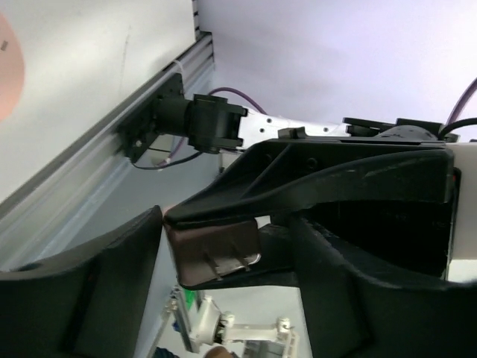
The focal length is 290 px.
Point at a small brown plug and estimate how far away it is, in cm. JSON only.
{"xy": [212, 252], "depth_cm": 12.8}
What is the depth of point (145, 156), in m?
0.497
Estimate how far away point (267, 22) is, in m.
0.613
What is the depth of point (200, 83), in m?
0.660
